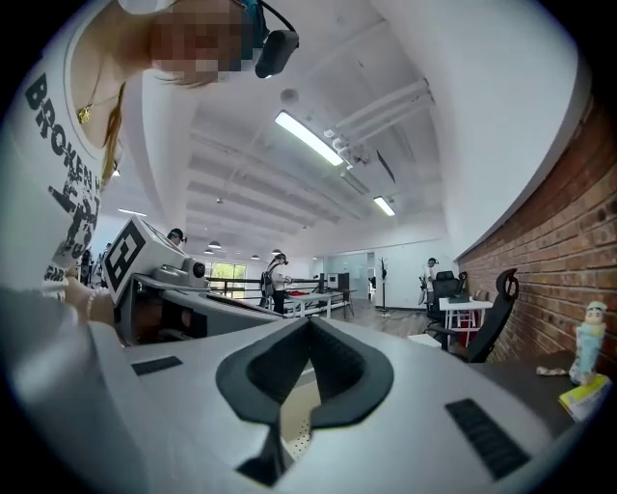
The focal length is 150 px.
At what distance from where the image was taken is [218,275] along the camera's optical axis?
209.35 inches

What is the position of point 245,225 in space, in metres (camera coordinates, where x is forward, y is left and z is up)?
(5.773, 2.759, 0.885)

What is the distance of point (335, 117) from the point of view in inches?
65.92

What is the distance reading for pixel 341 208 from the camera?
188.85 inches

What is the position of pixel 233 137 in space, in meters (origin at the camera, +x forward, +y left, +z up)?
(2.101, 1.409, 1.992)

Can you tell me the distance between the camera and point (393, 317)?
3.368 meters

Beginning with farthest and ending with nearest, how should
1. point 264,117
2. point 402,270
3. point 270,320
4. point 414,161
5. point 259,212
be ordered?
point 259,212
point 402,270
point 414,161
point 264,117
point 270,320

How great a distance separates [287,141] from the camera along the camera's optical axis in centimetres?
232.1

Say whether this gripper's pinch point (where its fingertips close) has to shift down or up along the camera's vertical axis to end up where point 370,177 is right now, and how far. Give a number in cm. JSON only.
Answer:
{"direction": "up", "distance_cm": 127.8}

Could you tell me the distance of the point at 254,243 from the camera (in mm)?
6019

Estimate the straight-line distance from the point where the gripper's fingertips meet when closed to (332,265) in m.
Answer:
5.944

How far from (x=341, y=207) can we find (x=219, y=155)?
12.513 ft

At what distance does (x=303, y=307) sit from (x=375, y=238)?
3904 mm

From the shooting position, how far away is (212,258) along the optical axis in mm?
5497

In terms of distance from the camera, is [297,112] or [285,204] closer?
[297,112]

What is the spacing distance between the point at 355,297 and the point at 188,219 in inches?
299.75

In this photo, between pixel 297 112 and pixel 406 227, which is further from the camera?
pixel 406 227

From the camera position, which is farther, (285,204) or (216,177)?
(285,204)

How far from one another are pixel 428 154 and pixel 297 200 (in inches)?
150.97

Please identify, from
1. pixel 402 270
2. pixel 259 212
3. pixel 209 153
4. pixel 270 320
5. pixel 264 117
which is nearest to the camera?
pixel 270 320

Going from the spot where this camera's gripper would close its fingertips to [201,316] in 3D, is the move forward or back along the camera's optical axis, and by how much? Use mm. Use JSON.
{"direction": "back", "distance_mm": 23}

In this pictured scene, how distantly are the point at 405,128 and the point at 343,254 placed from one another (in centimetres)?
470.6

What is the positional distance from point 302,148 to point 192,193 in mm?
3986

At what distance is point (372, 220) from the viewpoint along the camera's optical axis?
17.176ft

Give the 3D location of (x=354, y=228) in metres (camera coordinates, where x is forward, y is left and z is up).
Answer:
(5.699, -1.761, 0.732)

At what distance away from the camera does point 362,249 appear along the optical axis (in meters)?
5.307

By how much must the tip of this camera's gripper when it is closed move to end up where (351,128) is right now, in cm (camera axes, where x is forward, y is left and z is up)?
(137.5, -51.3, 151.8)
